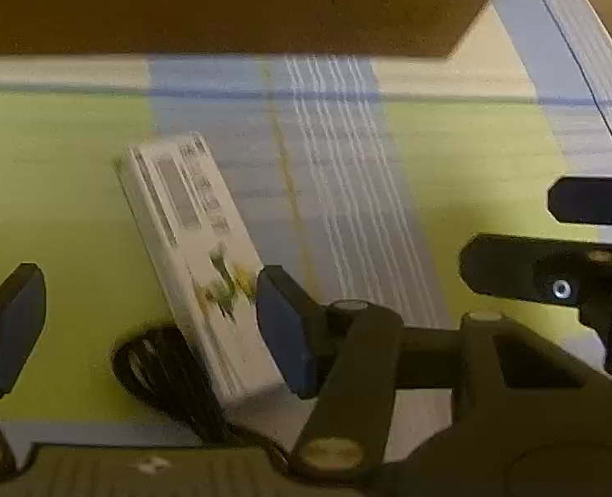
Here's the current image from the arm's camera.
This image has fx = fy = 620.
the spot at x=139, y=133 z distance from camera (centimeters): 31.1
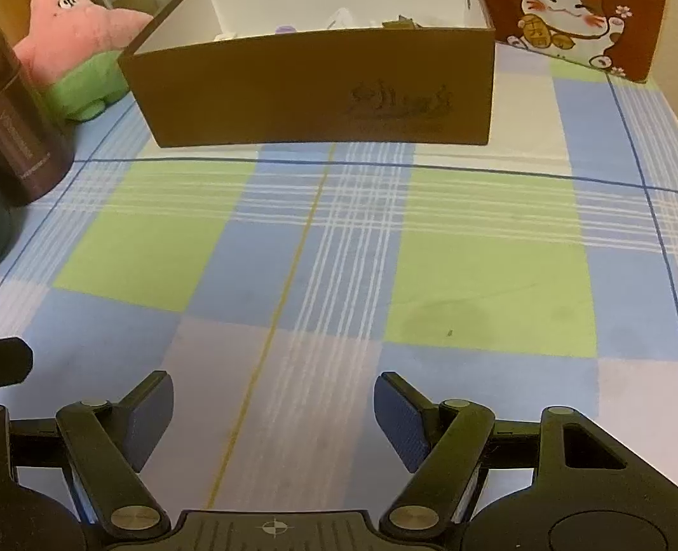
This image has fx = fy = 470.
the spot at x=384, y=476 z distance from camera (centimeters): 25.9
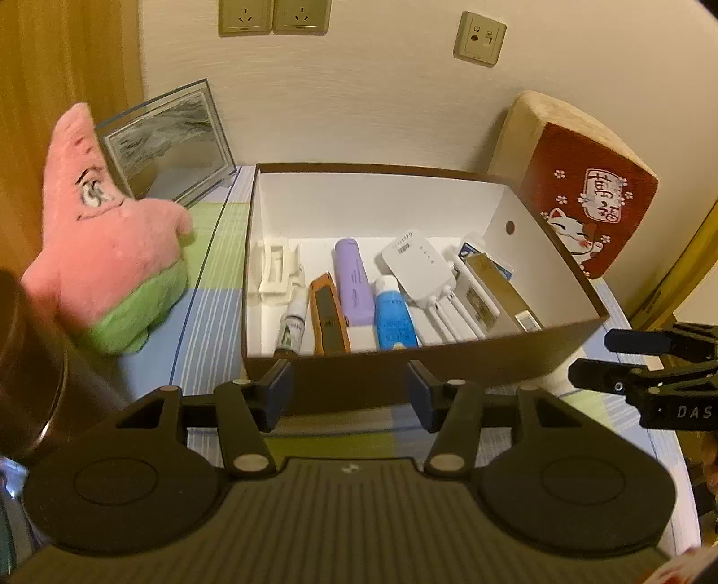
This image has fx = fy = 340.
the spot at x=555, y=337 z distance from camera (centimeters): 25.8
